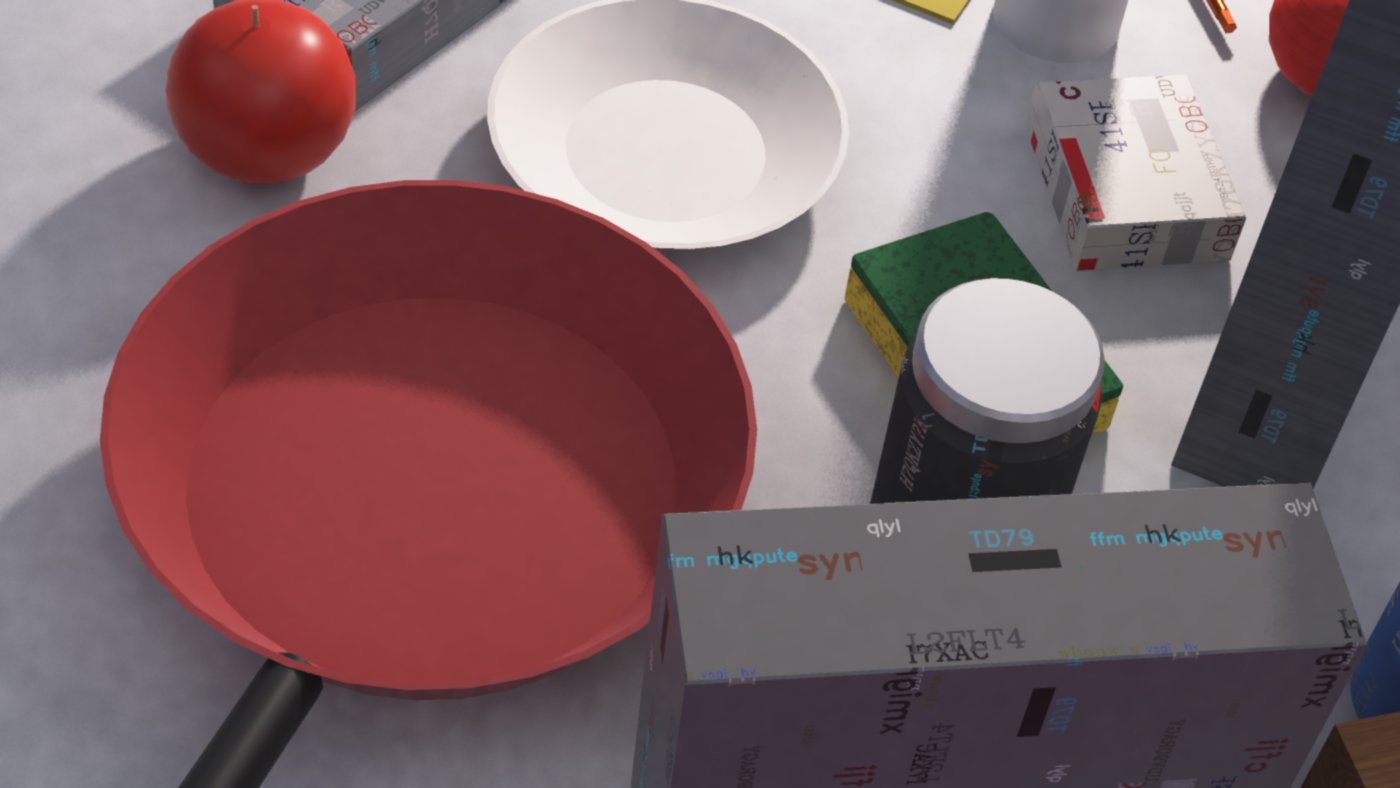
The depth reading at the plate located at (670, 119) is 1038 millimeters.
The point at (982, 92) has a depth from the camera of 1072 millimeters.
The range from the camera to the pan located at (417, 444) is 913 millimeters.
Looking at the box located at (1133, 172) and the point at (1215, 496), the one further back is the box located at (1133, 172).
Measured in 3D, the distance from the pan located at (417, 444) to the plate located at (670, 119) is 211 millimeters.
